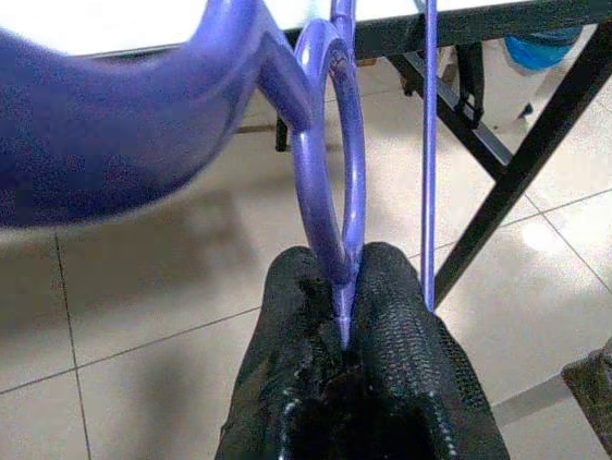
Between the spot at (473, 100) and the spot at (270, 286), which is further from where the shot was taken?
the spot at (473, 100)
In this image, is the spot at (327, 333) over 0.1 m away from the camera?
no
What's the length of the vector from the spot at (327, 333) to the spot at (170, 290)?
0.846 m
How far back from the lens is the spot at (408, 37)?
0.171 m
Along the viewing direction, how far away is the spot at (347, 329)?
0.069 m
